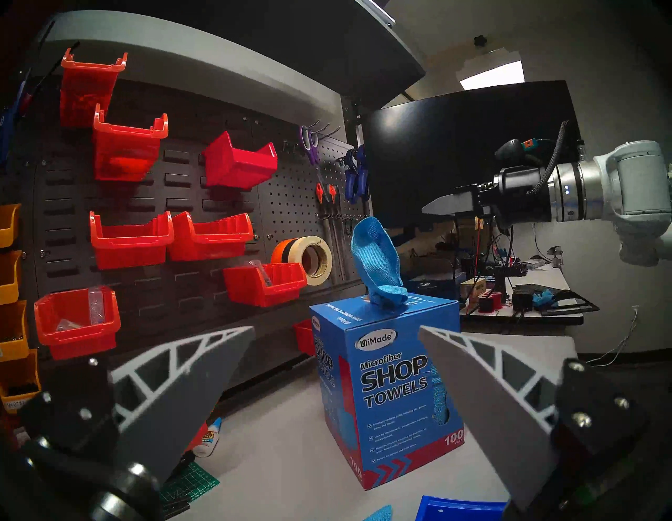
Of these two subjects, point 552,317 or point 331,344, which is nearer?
point 331,344

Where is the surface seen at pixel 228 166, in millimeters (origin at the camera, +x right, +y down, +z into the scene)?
(-196, -177, 452)

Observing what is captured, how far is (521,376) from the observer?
66mm

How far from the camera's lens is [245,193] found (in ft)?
1.971

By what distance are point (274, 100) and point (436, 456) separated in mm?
1044

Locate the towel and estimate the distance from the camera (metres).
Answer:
(377, 255), 0.355 metres

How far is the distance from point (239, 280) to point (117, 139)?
1.014 ft

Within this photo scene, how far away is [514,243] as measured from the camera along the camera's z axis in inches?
81.14

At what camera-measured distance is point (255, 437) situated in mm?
450

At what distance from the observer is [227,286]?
21.30 inches

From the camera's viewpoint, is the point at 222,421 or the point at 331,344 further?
the point at 222,421

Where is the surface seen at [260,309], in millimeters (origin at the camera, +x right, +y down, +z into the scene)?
(-181, 116, 611)

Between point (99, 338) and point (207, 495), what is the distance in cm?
27.5

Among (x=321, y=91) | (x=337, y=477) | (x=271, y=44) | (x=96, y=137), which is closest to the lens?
(x=96, y=137)

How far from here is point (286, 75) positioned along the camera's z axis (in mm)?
869

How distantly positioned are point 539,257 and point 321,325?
7.650 ft

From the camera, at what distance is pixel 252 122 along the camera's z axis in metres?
0.625

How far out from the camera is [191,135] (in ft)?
1.654
